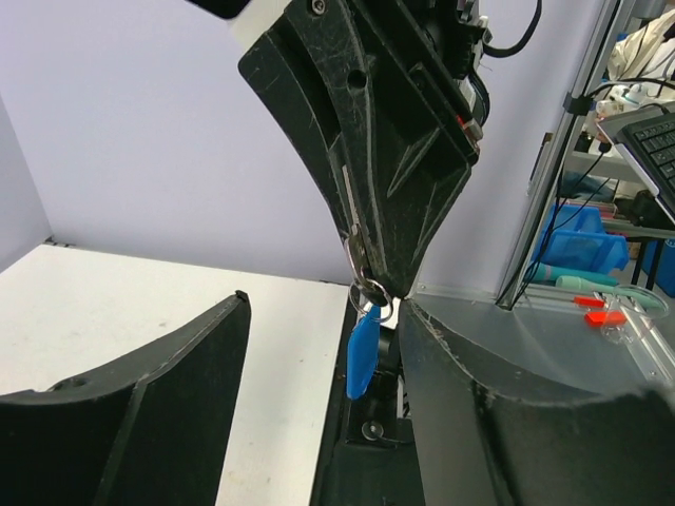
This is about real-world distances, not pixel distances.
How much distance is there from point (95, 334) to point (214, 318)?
0.707 metres

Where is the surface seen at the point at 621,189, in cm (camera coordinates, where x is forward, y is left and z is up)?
(128.4, -89.7, 21.4)

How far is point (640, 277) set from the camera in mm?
1664

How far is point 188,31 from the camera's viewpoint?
0.680 m

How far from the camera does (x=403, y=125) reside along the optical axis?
0.176 meters

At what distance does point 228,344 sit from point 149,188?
0.834 metres

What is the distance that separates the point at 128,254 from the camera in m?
0.963

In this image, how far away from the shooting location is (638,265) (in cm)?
160.3

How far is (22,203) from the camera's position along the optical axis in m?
0.871

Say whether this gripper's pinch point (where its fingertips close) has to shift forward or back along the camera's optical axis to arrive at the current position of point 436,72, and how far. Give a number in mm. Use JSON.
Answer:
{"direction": "forward", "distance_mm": 27}

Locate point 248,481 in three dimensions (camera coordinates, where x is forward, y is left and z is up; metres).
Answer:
(0.524, 0.111, -0.285)

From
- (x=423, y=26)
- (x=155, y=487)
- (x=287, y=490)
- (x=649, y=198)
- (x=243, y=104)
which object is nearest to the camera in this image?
(x=155, y=487)

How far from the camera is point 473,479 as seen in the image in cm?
6.8

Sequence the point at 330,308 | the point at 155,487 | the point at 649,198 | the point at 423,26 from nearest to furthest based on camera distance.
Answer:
the point at 155,487, the point at 423,26, the point at 330,308, the point at 649,198

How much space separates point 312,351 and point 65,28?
70.1 cm

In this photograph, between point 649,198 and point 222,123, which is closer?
point 222,123

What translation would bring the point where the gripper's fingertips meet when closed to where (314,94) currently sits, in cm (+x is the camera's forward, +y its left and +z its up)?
(2.1, 0.3, 8.4)

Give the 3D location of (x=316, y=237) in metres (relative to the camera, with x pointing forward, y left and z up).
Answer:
(0.858, 0.038, 0.041)

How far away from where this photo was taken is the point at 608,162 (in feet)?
2.248

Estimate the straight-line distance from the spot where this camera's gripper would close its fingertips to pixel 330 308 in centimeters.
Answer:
65.8

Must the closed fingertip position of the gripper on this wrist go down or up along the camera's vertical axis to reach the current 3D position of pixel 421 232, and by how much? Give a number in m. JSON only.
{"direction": "up", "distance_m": 0.027}

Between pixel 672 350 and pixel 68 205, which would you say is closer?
pixel 672 350

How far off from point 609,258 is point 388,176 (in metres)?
1.030

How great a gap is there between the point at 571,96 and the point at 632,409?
72.4 centimetres

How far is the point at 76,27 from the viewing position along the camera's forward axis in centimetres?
70.4

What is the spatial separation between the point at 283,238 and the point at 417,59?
2.337 feet

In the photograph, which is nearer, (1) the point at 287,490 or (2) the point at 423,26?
(2) the point at 423,26
